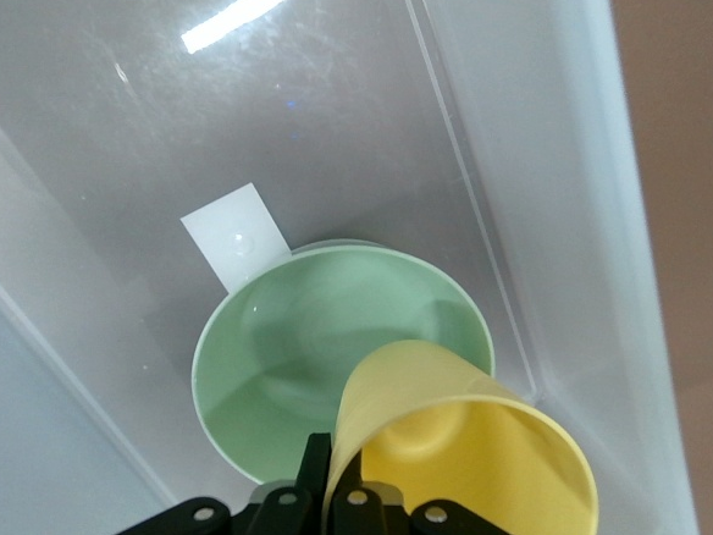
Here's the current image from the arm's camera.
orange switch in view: No
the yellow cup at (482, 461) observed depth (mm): 187
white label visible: Yes
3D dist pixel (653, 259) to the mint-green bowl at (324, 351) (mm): 175
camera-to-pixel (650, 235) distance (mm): 234
